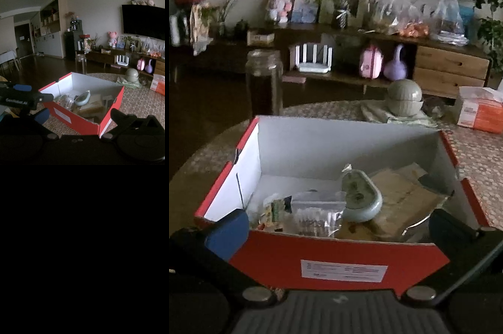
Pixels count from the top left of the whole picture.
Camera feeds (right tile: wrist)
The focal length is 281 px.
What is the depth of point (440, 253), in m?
0.221
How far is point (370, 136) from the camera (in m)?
0.401
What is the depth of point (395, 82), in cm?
62.5
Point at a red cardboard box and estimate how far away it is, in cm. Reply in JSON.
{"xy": [342, 265], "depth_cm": 23.5}
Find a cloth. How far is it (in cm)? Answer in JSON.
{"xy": [375, 113], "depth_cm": 64.3}
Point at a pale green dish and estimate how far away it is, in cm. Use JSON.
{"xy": [361, 198], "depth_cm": 30.6}
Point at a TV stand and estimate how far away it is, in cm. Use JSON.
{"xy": [448, 60], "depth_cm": 162.7}
